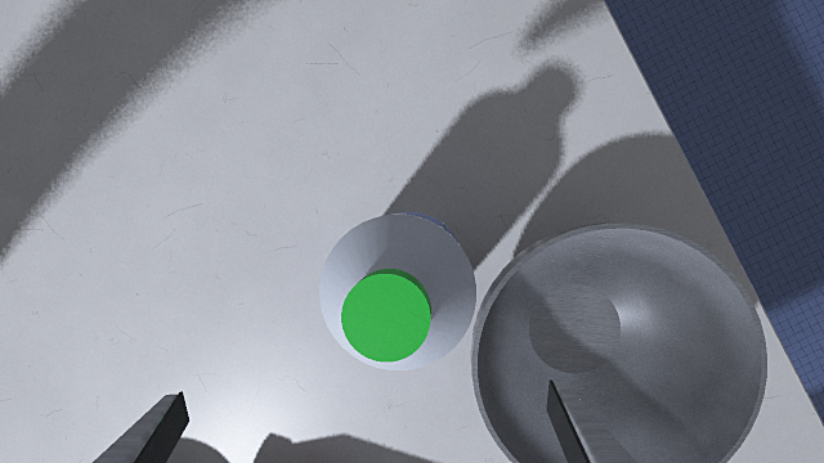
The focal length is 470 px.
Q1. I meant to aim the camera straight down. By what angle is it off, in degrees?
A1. approximately 4°

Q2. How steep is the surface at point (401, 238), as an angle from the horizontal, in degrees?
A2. approximately 55°

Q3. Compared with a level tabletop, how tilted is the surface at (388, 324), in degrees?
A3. approximately 0°

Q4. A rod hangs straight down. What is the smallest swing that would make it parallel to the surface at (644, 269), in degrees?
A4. approximately 38°

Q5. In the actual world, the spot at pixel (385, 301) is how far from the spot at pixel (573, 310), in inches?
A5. approximately 7 inches

